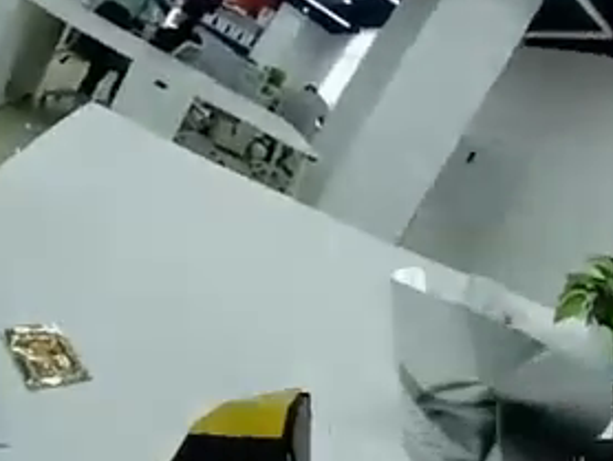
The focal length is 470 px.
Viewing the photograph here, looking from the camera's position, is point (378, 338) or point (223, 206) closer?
point (378, 338)

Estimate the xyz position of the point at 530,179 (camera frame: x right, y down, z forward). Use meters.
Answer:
(1.590, -0.353, 3.043)

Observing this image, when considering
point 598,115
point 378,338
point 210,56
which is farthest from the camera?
point 210,56

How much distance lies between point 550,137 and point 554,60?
30.60 inches

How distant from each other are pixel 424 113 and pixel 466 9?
0.761m

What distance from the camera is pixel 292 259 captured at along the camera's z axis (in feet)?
2.589

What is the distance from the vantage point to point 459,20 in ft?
8.905

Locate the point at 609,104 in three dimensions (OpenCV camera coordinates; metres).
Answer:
(2.061, -0.863, 2.634)

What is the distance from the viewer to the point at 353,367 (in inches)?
21.17

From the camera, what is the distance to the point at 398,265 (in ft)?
3.649

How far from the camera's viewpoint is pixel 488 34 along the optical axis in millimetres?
2775

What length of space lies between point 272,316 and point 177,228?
0.638ft

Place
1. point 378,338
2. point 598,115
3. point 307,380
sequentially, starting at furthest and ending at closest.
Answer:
1. point 598,115
2. point 378,338
3. point 307,380

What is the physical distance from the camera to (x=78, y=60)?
309.0cm

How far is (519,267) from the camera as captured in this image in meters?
2.878

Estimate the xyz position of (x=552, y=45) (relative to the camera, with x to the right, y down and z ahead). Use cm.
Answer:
(200.6, -156.9, 329.1)

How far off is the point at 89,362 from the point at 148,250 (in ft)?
0.774

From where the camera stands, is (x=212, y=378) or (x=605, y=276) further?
(x=605, y=276)

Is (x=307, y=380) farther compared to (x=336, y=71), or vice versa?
(x=336, y=71)

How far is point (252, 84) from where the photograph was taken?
435.8cm

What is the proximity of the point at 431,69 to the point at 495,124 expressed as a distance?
1.062 meters

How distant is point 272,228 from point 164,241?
0.318m

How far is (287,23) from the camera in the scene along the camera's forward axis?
5.571m
